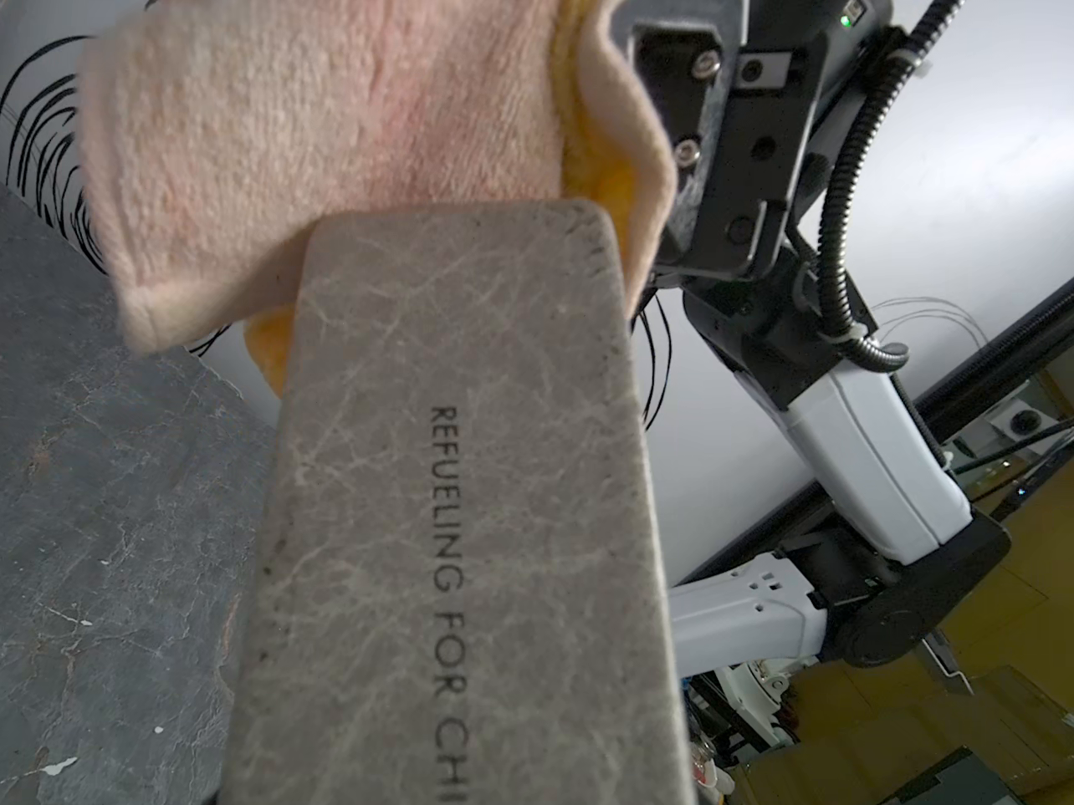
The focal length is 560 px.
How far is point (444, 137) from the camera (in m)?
0.119
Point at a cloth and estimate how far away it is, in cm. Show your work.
Position in the image: (288, 99)
Opposite edges: (86, 181), (674, 181)
Apparent span = 674 - 86 = 588 px
True span ≈ 11.2 cm
Distance = focal length * true span / apparent span = 560 * 11.2 / 588 = 10.7 cm
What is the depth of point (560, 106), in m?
0.120
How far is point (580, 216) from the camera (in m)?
0.119
